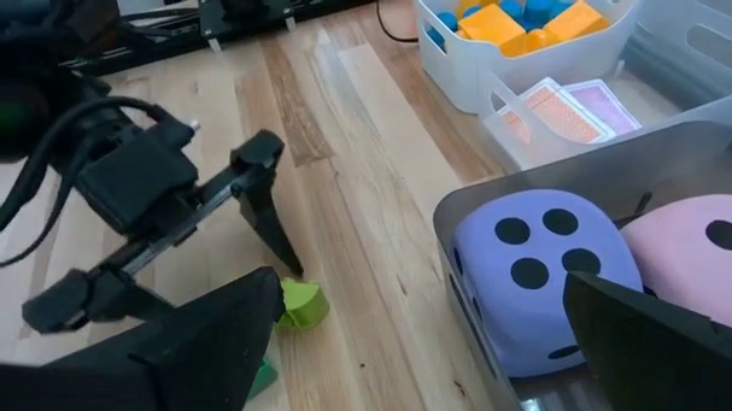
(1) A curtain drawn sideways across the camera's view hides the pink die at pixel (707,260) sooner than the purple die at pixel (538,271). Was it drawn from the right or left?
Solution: right
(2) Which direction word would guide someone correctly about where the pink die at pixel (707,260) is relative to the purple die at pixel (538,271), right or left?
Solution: right
